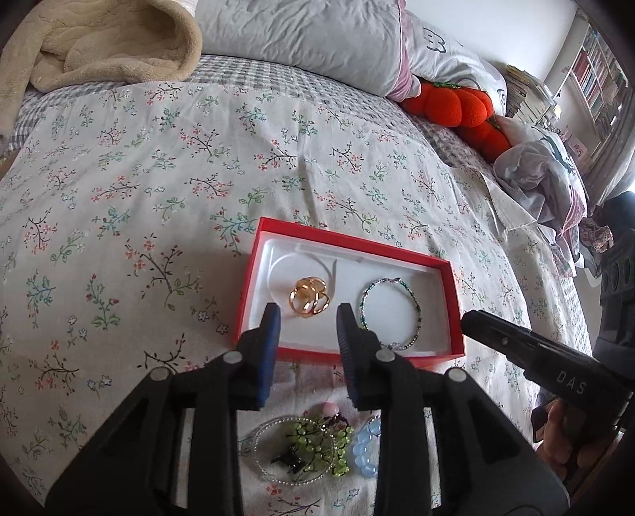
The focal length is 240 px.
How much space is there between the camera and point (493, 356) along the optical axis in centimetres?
23.3

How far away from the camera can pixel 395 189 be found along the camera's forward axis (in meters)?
0.370

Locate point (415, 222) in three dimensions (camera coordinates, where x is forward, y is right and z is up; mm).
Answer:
(318, 152, 38)

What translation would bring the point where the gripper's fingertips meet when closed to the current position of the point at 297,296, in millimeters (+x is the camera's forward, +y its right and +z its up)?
(36, -6, 3)

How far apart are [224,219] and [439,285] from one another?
0.217 metres

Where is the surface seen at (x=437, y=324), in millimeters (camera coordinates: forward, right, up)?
(187, 115, -66)

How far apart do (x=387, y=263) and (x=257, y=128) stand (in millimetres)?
253

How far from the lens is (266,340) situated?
0.091m

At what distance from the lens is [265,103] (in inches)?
12.66

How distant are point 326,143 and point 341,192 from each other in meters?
0.092

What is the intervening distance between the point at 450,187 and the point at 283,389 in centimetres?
46.1

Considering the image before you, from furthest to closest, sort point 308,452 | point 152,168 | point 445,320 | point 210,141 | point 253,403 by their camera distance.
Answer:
point 210,141 → point 152,168 → point 445,320 → point 308,452 → point 253,403

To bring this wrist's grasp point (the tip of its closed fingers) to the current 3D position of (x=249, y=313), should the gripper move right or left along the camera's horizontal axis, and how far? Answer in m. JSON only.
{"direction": "left", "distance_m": 0.037}

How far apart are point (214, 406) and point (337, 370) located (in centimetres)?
14.9

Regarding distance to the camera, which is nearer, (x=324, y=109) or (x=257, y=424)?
(x=257, y=424)

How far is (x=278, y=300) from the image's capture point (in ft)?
0.559

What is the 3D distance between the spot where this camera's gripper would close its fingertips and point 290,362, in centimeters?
7.4

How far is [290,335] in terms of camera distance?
0.517ft

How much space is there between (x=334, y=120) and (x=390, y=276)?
282mm

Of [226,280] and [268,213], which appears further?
[268,213]

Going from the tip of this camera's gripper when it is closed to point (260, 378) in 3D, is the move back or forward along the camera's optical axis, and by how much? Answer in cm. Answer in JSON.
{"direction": "back", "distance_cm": 5.9}

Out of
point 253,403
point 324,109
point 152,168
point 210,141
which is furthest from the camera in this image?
point 324,109

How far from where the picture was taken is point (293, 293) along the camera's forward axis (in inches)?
6.53

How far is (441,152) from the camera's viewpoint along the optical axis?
0.544 m

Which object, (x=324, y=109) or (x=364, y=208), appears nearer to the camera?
(x=364, y=208)

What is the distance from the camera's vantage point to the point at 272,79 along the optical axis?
38.7 centimetres

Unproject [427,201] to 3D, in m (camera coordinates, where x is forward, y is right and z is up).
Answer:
(0.386, 0.212, 0.086)
